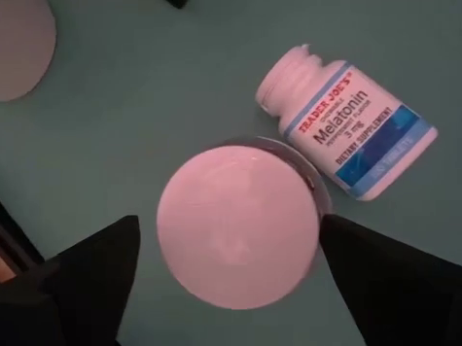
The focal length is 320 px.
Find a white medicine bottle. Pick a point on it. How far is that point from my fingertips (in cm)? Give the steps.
Where the fingertips would meet: at (232, 230), depth ~ 11.0 cm
White medicine bottle: at (357, 132), depth ~ 16.4 cm
Ahead = object depth - fingertip depth = 16.4 - 11.0 = 5.4 cm
Right of the fingertips ~ 7.1 cm
Down from the fingertips ~ -4.2 cm
Straight-line distance = sqrt(ahead**2 + right**2 + down**2) = sqrt(5.4**2 + 7.1**2 + (-4.2)**2) = 9.9 cm
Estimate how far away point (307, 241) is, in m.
0.091
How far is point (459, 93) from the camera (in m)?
0.172
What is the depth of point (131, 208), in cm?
22.2
